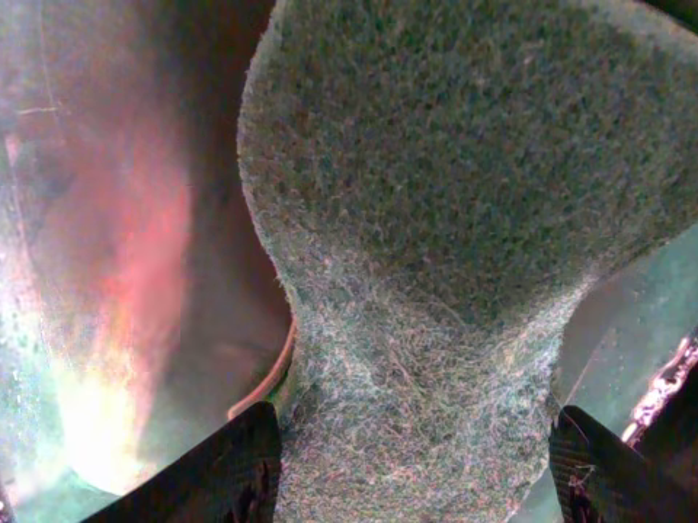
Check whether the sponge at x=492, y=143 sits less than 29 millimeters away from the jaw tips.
no
